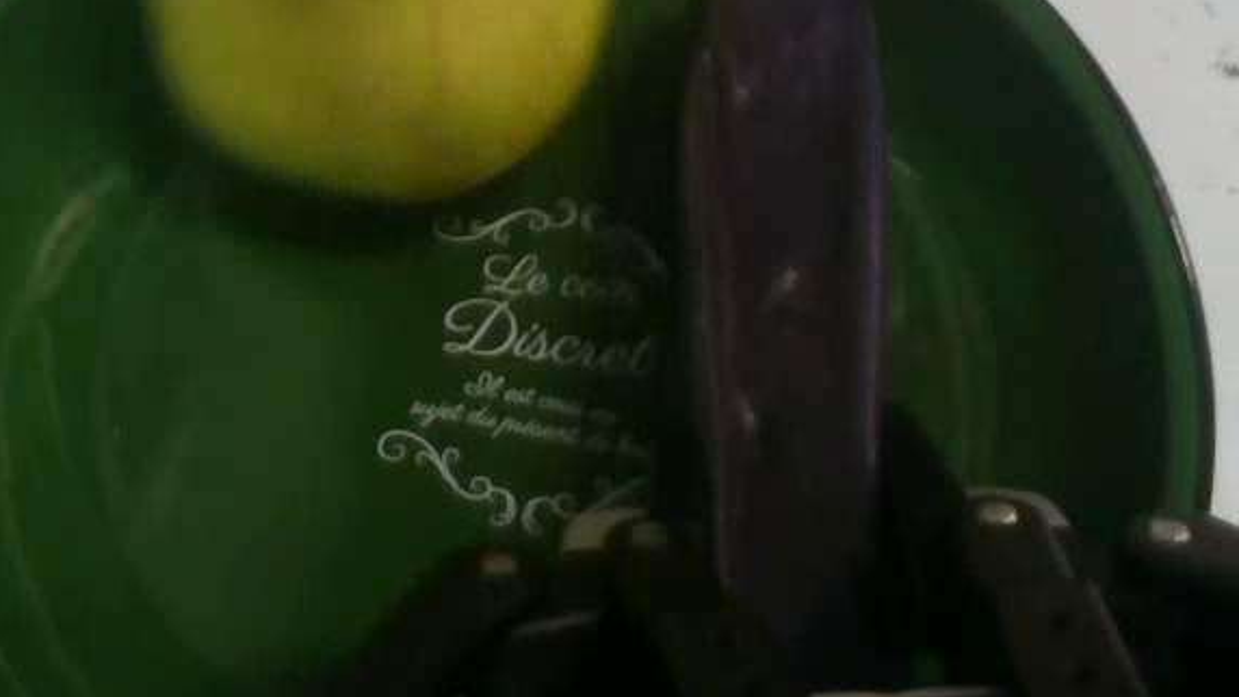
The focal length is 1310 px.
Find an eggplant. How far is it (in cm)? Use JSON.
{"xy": [785, 137], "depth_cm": 17.7}
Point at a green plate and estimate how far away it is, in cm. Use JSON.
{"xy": [183, 408], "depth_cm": 23.1}
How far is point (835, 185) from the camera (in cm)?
17.5
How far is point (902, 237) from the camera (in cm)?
24.8
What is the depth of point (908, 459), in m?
0.161
